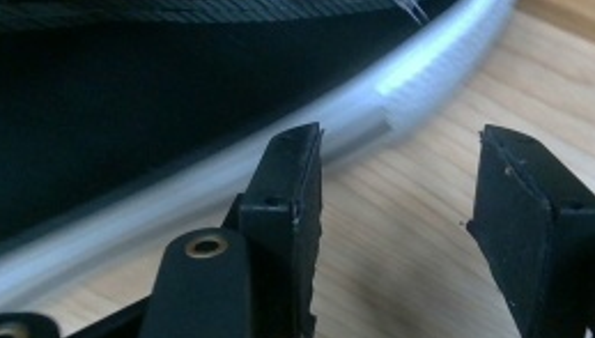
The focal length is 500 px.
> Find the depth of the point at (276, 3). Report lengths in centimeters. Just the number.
11.8
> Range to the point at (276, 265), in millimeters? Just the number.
77
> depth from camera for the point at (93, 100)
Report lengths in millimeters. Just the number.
112
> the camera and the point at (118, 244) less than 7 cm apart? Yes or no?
no
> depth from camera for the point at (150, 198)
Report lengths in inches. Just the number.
4.8
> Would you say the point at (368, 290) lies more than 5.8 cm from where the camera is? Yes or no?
yes
